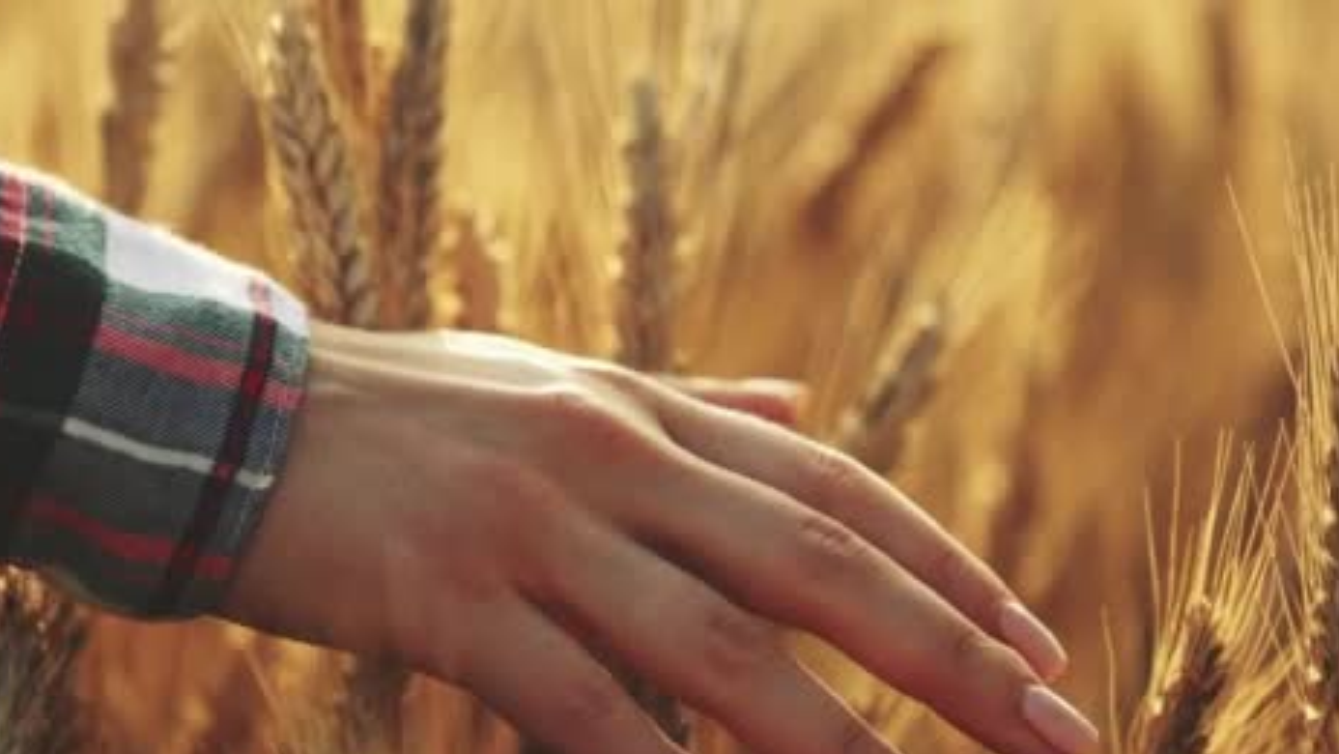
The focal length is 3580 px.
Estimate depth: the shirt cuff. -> I'd say 77.3 cm.
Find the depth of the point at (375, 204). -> Estimated at 90.7 cm.
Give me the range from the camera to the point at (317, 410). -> 79.7 cm, roughly.
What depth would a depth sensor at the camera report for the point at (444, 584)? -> Its depth is about 79.2 cm.
